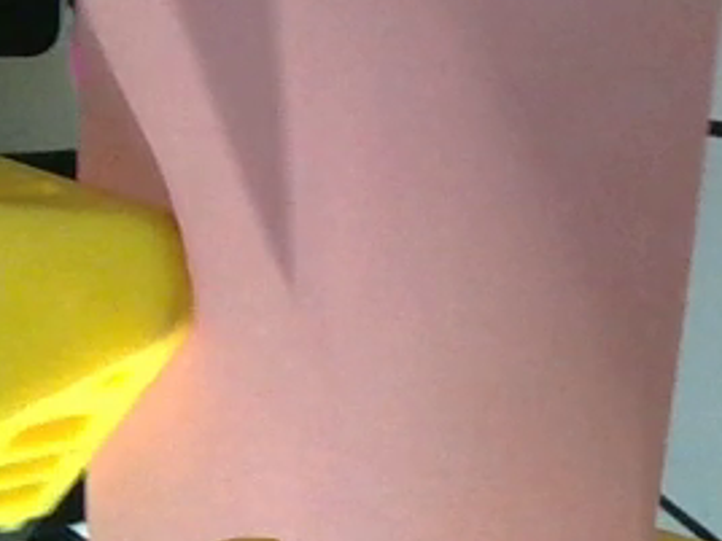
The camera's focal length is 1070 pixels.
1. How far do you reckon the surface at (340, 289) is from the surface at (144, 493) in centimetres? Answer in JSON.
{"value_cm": 6.3}
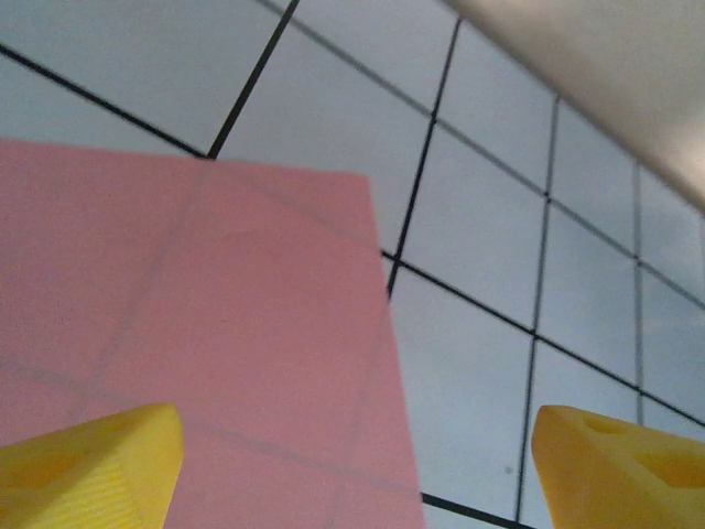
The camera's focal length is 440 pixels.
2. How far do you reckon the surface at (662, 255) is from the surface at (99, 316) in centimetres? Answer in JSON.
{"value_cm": 39.4}
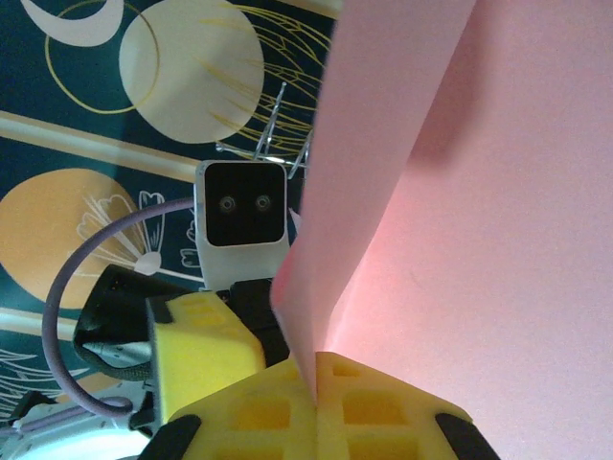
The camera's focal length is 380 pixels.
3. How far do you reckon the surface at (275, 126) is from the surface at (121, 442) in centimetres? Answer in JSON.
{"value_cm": 55.1}
